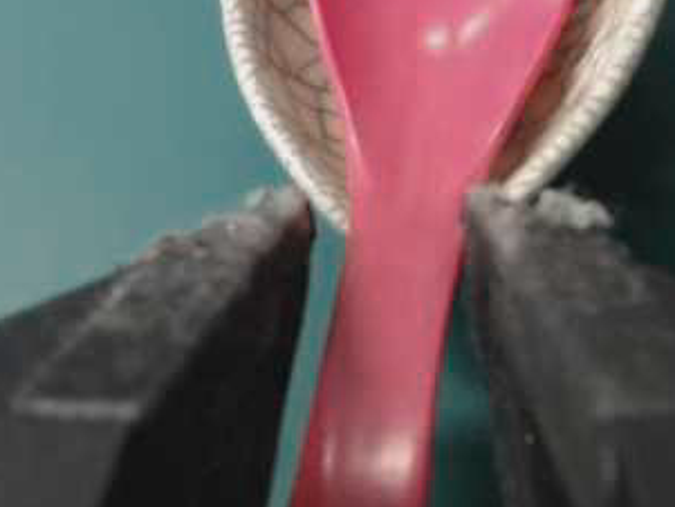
In this image, the depth of the spoon seen at column 431, row 1 is roughly 19.7cm.
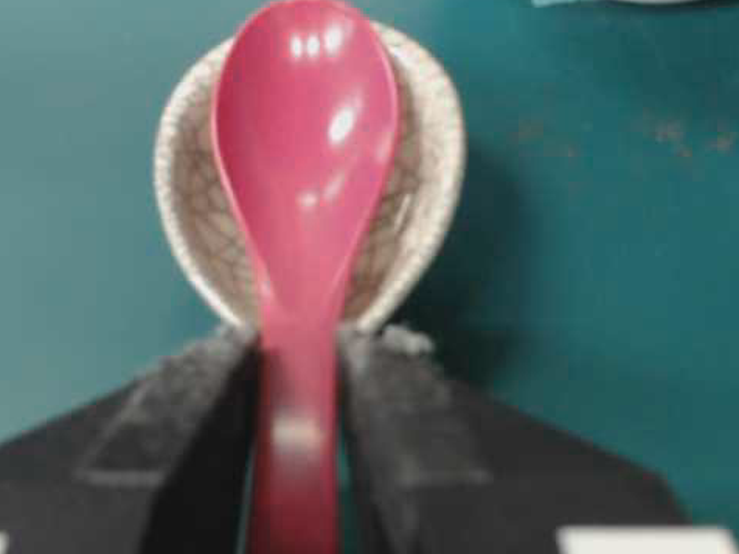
In this image, the depth of pixel column 362, row 318 is roughly 18.3cm.
